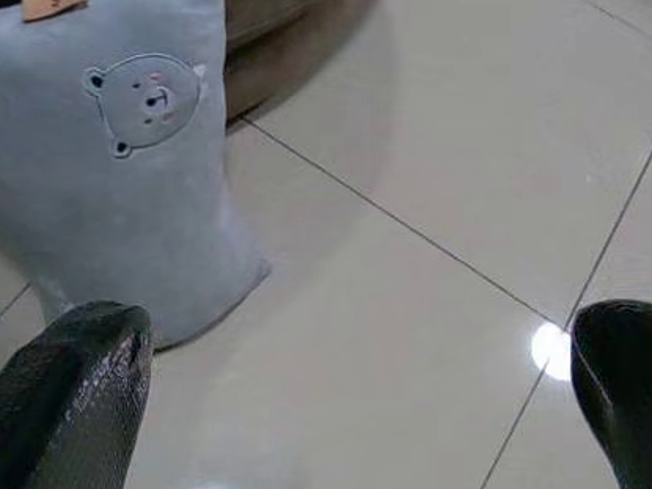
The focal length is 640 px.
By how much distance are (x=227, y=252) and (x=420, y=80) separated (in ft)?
1.455

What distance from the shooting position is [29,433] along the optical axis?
63mm

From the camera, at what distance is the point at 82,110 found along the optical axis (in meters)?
0.457

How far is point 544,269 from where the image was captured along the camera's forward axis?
33.70 inches

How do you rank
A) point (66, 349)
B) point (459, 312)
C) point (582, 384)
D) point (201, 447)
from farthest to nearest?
1. point (459, 312)
2. point (201, 447)
3. point (582, 384)
4. point (66, 349)

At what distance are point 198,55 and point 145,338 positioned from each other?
0.425 metres

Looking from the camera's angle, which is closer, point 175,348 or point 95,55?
point 95,55

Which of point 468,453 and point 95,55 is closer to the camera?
point 95,55

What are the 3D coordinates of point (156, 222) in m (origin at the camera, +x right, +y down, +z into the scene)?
(-0.146, -0.019, 0.548)

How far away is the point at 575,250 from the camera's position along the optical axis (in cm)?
87.4

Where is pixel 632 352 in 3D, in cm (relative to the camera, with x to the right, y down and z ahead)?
(4.2, 1.5, 8.7)

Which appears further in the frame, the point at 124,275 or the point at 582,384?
the point at 124,275

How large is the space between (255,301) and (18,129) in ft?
1.238

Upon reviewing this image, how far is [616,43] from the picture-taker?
1.029 metres

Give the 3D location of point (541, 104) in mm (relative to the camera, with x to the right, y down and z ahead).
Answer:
(320, -208, 958)

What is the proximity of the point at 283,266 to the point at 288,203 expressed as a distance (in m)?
0.088

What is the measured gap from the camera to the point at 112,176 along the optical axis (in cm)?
49.4

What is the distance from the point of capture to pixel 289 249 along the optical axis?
80.7 cm

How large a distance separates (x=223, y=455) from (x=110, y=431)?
2.113 feet

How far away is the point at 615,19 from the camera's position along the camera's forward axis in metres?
1.048

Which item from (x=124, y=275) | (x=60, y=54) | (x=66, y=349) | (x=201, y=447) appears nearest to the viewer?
(x=66, y=349)

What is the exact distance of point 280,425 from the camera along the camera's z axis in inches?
27.99

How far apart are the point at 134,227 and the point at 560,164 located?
2.099 ft
